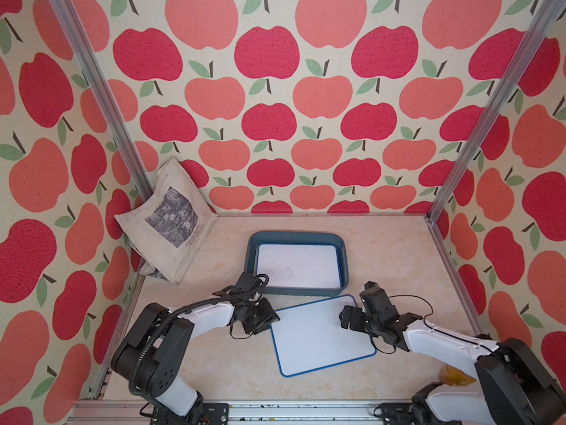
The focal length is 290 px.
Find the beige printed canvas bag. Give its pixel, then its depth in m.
(165, 233), 1.041 m
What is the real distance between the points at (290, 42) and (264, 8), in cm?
10.4
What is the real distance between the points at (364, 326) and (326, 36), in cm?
80.8
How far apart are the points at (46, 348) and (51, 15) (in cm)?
81.0
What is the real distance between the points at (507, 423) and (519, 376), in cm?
8.2
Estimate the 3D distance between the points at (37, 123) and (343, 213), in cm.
103.7
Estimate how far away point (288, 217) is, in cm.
125.2
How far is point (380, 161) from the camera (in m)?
1.08
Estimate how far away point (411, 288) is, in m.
1.00
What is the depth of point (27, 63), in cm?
62.0
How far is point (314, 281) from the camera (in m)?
1.02
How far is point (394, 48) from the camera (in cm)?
81.8
